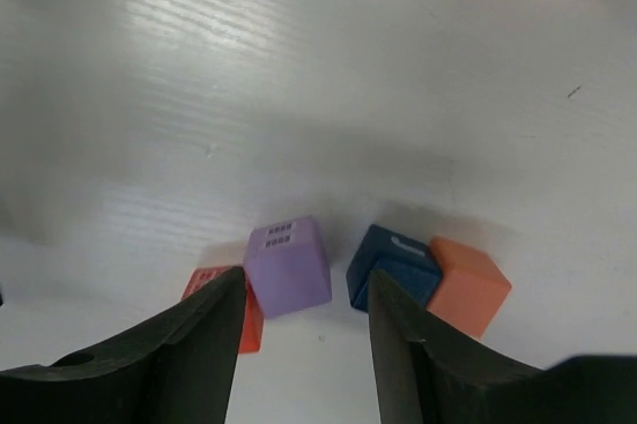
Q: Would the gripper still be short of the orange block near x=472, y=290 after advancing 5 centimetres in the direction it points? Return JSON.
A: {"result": false}
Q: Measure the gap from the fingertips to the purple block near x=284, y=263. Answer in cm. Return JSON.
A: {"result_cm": 3.4}
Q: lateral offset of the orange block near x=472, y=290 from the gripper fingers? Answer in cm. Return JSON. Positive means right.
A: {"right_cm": 6.8}
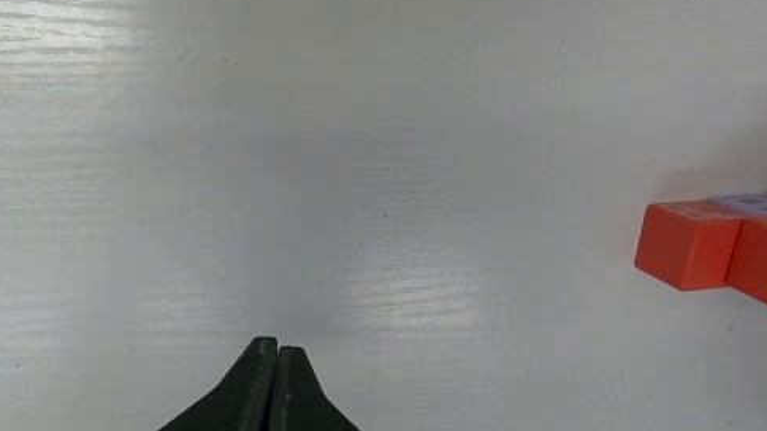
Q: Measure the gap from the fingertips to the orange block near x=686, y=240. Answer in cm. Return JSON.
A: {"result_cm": 19.6}
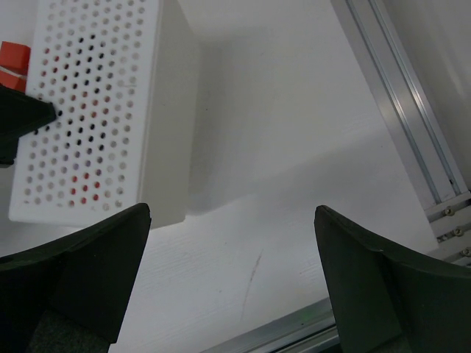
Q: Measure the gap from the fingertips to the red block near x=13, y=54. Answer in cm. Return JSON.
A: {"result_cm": 36.5}
